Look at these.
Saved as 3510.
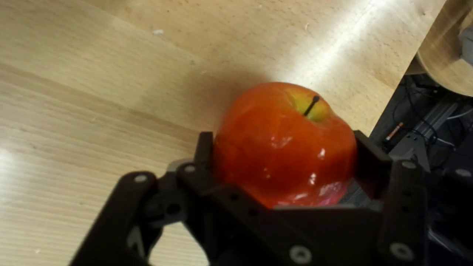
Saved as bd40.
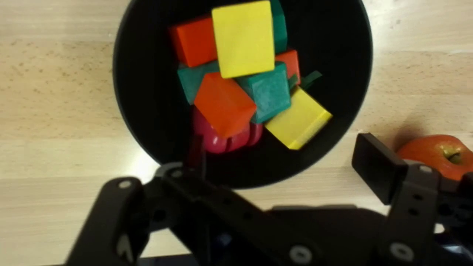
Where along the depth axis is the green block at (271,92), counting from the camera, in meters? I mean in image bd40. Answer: 0.183 m
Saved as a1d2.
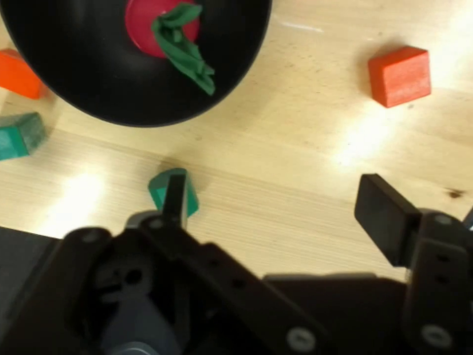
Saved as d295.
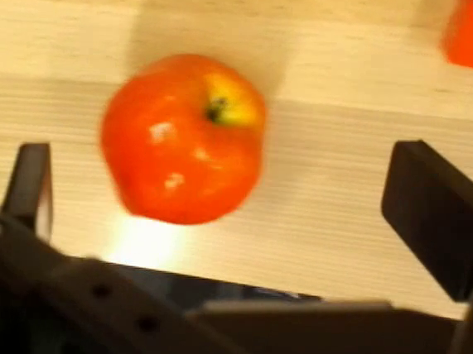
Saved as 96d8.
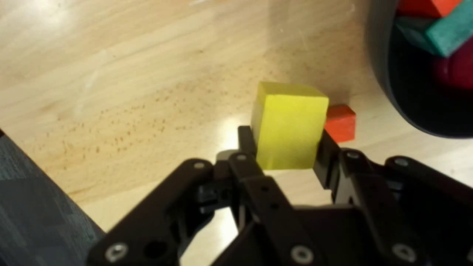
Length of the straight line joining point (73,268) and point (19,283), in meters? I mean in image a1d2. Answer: 1.663 m
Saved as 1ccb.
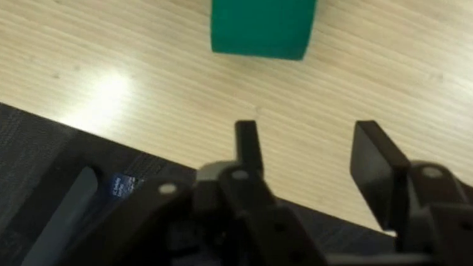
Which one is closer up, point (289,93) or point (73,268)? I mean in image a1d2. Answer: Point (73,268)
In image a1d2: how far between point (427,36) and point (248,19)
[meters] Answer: 0.162 m
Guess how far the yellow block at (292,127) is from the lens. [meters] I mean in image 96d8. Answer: 0.148 m
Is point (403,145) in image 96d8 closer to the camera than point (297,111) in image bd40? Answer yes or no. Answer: No
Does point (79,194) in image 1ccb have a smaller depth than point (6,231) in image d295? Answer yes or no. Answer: No
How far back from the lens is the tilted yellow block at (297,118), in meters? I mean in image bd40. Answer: 0.207 m
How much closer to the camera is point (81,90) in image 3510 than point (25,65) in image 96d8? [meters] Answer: 0.049 m
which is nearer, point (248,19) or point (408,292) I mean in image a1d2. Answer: Point (408,292)
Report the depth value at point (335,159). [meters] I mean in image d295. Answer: 0.331 m
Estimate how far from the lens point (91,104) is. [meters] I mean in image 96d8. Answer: 0.218 m
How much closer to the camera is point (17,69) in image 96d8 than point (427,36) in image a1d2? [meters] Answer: 0.113 m
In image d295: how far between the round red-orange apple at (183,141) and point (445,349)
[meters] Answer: 0.176 m
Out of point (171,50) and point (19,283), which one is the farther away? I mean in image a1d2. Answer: Point (19,283)
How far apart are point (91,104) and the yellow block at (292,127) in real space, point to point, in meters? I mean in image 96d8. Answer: 0.164 m
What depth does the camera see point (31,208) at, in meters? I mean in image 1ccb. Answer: 1.377 m
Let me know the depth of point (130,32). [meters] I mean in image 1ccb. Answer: 0.214 m
